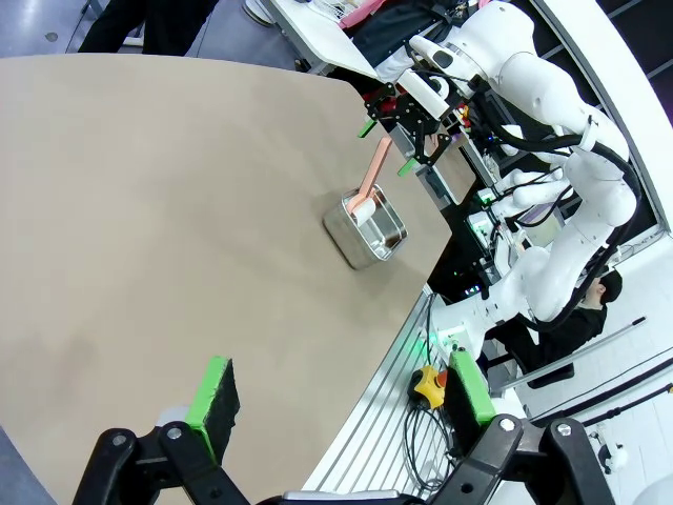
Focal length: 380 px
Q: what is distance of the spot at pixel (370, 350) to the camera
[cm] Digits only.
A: 55.6
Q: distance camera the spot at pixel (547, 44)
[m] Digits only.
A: 3.638
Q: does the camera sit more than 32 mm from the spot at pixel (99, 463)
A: yep
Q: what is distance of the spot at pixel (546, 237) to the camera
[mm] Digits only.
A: 2883
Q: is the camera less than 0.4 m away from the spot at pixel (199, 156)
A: nope
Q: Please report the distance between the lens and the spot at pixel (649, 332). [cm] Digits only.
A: 268.7
